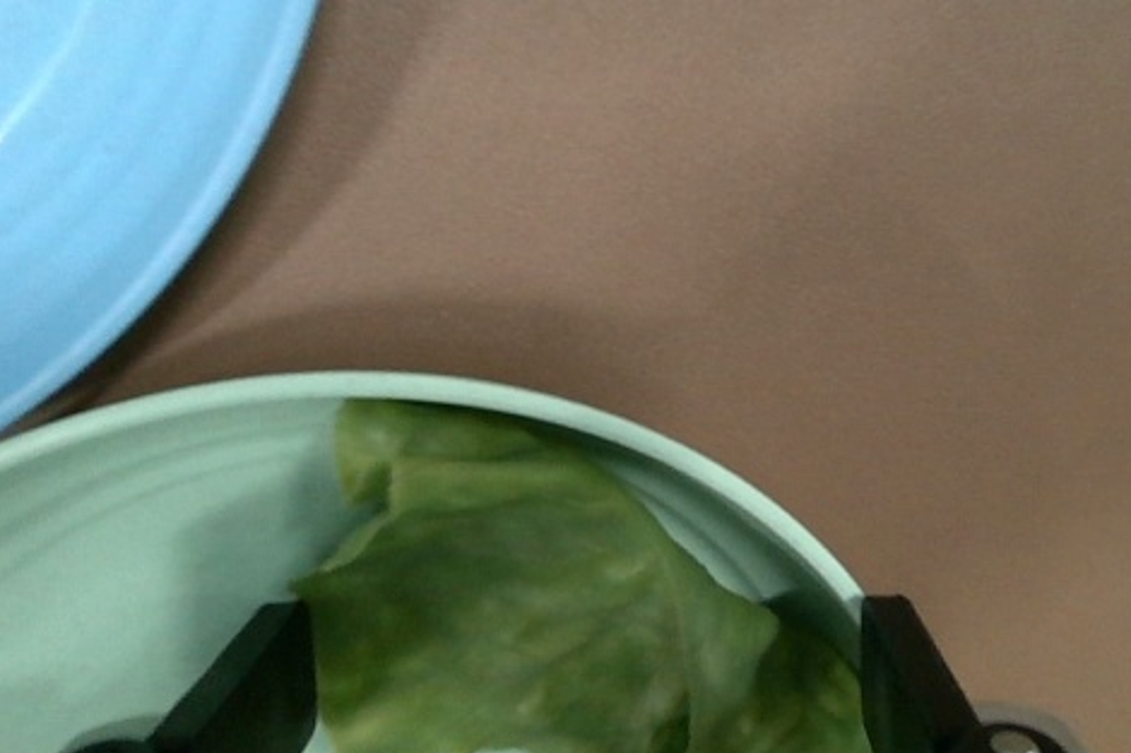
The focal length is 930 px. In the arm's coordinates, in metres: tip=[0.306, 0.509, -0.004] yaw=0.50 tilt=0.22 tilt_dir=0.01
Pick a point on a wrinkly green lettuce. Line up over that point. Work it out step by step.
Wrinkly green lettuce: at (525, 621)
Going straight down, the gripper lands at: (589, 612)
Offset right in the image ≈ -0.012 m
Offset up in the image ≈ 0.015 m
Image right, in the arm's axes = (cos(yaw), sin(yaw)) = (cos(0.50), sin(0.50)) = (0.878, 0.479)
Image up, in the arm's axes = (-sin(yaw), cos(yaw)) = (-0.479, 0.878)
Move = offset right × image right + offset up × image up = -0.012 × (0.878, 0.479) + 0.015 × (-0.479, 0.878) = (-0.018, 0.007) m
Target = tip + move = (0.306, 0.509) + (-0.018, 0.007) = (0.288, 0.516) m
Distance to move = √((-0.018)² + 0.007²) = 0.019 m
Lined up before the move (within 0.02 m)? 0.019 < 0.02, so yes
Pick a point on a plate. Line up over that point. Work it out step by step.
Plate: at (46, 585)
Going straight down, the gripper lands at: (589, 612)
Offset right in the image ≈ -0.082 m
Offset up in the image ≈ 0.020 m
Image right, in the arm's axes = (cos(yaw), sin(yaw)) = (cos(0.50), sin(0.50)) = (0.878, 0.479)
Image up, in the arm's axes = (-sin(yaw), cos(yaw)) = (-0.479, 0.878)
Move = offset right × image right + offset up × image up = -0.082 × (0.878, 0.479) + 0.020 × (-0.479, 0.878) = (-0.082, -0.022) m
Target = tip + move = (0.306, 0.509) + (-0.082, -0.022) = (0.224, 0.487) m
Distance to move = √((-0.082)² + (-0.022)²) = 0.085 m
Lined up before the move (within 0.02 m)? 0.085 ≥ 0.02, so no
